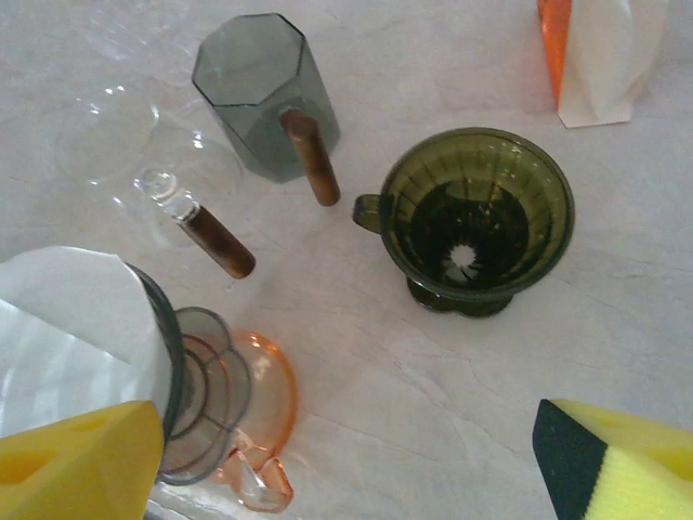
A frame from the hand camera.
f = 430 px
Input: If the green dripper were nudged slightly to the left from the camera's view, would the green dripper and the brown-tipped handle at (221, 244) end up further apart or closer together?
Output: closer together
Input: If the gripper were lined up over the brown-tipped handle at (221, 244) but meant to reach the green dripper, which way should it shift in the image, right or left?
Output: right
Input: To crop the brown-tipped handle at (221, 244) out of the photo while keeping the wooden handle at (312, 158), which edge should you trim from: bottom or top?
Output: bottom
